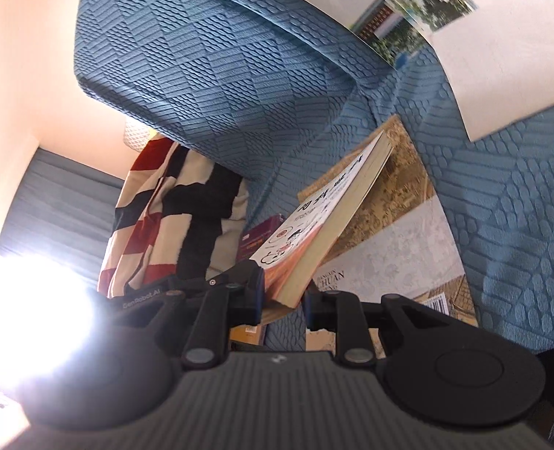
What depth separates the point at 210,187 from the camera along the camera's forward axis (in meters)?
0.591

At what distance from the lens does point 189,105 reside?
0.469m

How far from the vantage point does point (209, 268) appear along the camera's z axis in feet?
1.785

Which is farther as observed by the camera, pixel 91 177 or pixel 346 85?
pixel 91 177

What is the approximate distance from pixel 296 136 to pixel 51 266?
3.314m

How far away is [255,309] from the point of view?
90 mm

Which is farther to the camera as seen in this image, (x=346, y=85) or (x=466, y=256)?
(x=346, y=85)

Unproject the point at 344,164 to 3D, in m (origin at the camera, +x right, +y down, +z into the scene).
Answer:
(0.086, -0.076, 0.331)

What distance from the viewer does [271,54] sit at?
34.5cm

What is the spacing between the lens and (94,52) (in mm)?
357

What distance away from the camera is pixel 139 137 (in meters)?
2.154

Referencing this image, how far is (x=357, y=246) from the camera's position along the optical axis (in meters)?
0.266

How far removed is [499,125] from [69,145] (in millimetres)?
3629

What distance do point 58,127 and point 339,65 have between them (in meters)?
3.282

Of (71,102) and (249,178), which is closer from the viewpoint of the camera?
(249,178)

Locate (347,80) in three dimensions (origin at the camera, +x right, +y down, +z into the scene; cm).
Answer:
(10.7, -21.9, 36.0)

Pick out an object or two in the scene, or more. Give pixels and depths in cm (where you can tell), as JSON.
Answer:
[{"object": "painting-covered book", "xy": [396, 242], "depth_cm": 22.5}, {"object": "blanket", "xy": [173, 213], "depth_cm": 57.2}, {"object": "white-and-pink paperback", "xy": [321, 217]}]

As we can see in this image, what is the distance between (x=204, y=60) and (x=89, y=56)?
27.0 centimetres
